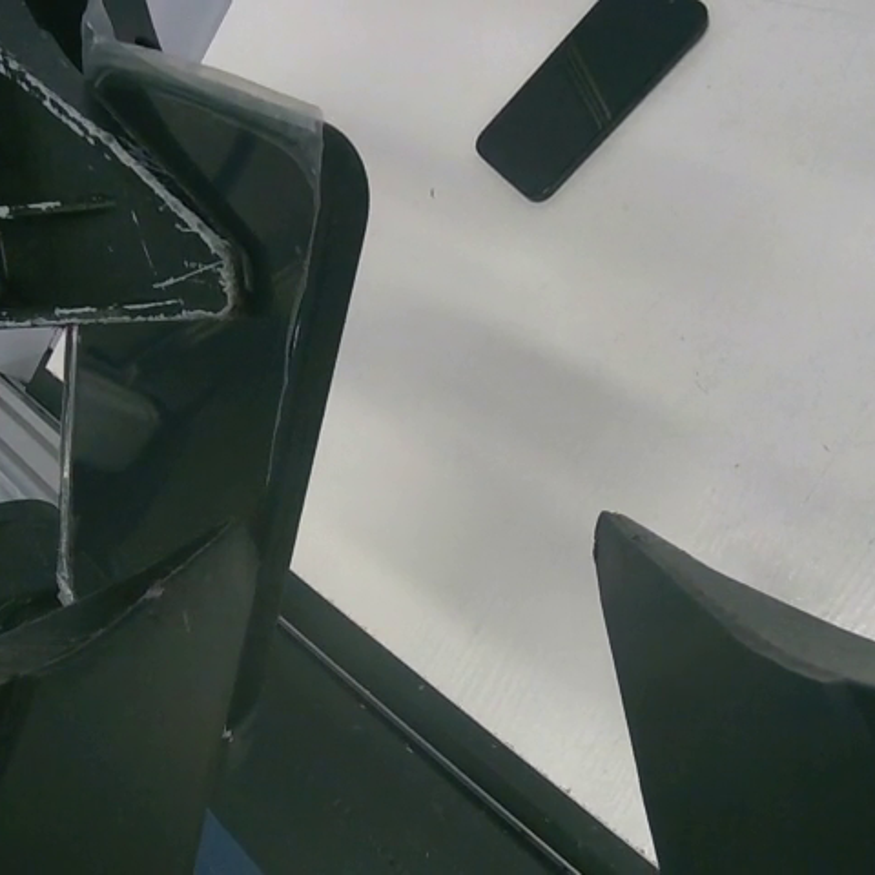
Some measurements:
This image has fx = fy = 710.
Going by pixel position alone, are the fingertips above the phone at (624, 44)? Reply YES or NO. NO
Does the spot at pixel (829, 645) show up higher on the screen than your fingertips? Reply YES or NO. NO
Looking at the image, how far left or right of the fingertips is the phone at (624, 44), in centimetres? 12.0 right
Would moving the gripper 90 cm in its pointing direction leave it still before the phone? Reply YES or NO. NO
